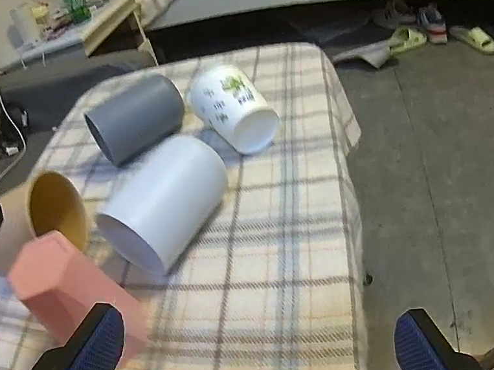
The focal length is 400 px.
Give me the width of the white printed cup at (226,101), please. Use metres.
Around 0.057 m, I'd say.
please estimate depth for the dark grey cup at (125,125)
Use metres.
It's roughly 0.402 m from the lens.
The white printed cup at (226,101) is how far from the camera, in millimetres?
Roughly 374 mm from the viewpoint.
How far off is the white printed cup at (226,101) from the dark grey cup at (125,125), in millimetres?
My estimate is 115 mm.
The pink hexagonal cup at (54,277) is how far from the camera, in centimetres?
20.7 cm from the camera.
